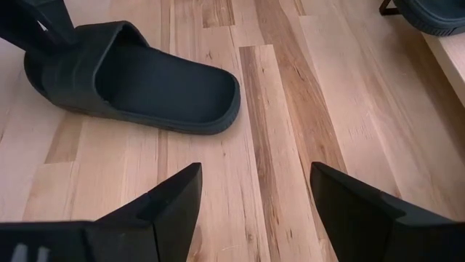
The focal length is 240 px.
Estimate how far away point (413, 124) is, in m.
0.253
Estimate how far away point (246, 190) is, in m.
0.224
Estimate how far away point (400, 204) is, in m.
0.066
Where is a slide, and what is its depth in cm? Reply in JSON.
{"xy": [139, 76], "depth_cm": 25.3}
